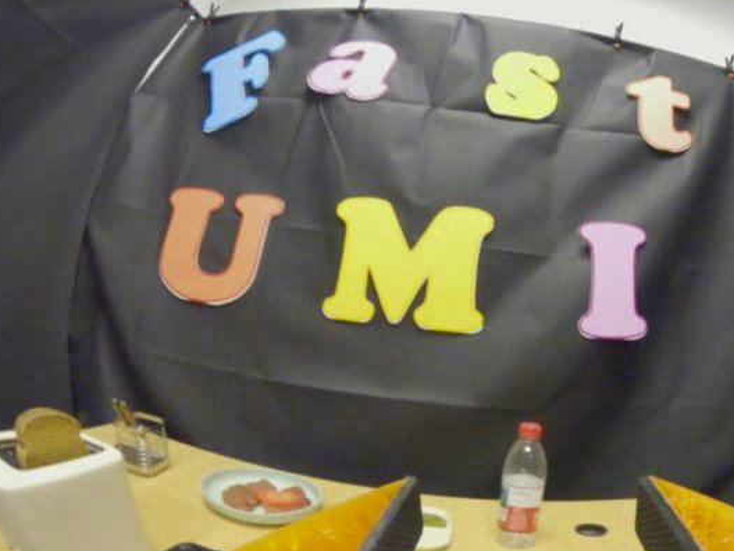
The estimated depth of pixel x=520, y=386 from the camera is 88.7 centimeters.
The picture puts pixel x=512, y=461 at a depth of 54.3 centimeters.
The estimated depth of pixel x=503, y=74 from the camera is 104.9 centimeters.
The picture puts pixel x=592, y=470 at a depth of 84.2 centimeters.
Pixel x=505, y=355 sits 90.9 centimeters from the camera.
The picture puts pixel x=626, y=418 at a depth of 84.1 centimeters.
